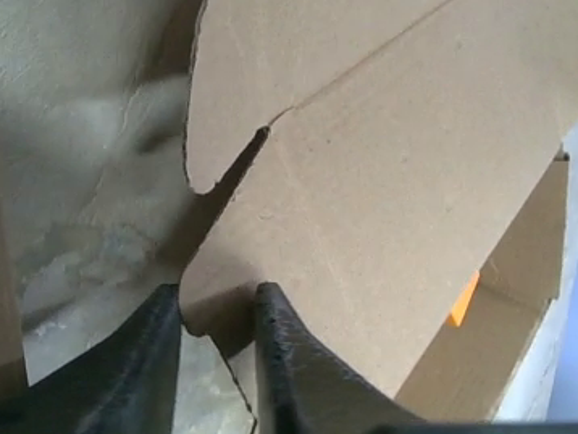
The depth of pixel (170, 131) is 16.0cm.
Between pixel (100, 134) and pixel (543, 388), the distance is 63.6cm.
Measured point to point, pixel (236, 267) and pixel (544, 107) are 18.1cm apart.
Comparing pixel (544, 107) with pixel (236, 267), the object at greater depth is pixel (544, 107).
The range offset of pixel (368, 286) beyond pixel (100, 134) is 3.8cm.
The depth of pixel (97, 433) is 6.4cm.
